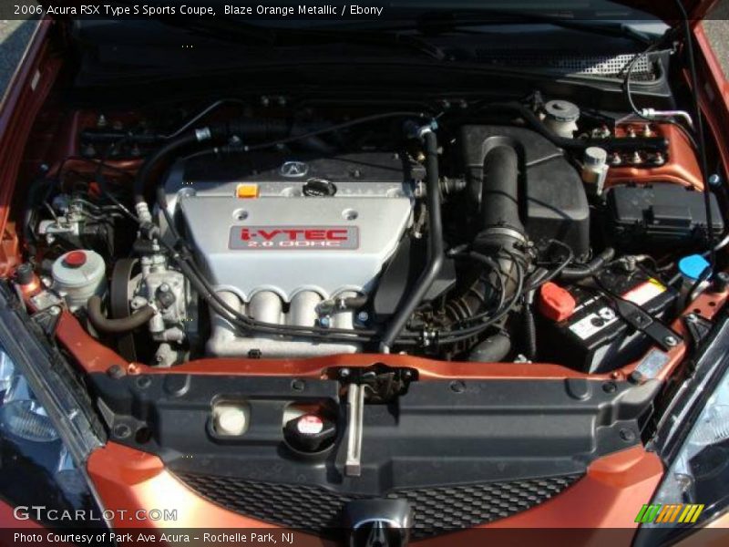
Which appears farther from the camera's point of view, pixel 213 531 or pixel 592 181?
pixel 592 181

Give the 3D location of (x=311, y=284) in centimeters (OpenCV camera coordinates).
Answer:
(-13, 3, 185)

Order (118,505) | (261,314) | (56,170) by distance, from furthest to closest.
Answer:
1. (56,170)
2. (261,314)
3. (118,505)

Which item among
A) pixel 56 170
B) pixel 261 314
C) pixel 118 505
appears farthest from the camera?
pixel 56 170

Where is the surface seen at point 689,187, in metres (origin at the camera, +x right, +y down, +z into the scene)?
(0.90, -0.24, 2.10)

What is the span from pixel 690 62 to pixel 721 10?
1331 millimetres

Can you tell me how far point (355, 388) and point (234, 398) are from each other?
0.26 metres

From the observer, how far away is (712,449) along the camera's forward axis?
158 centimetres

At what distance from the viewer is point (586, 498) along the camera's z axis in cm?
149

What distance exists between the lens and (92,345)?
5.61 feet

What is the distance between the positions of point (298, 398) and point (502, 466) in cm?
44

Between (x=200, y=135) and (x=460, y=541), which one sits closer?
(x=460, y=541)

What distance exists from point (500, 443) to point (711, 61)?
57.9 inches

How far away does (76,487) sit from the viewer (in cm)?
155

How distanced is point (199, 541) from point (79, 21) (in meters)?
1.63

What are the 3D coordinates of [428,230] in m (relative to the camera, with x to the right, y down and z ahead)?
(0.16, -0.11, 1.88)

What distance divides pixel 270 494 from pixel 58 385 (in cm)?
51

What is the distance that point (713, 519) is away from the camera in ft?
4.97

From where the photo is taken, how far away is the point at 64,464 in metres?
1.56

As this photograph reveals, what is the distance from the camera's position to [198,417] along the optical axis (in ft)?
5.15

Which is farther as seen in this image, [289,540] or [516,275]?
[516,275]

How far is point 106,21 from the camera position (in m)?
2.30

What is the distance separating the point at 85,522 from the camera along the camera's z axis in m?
1.54
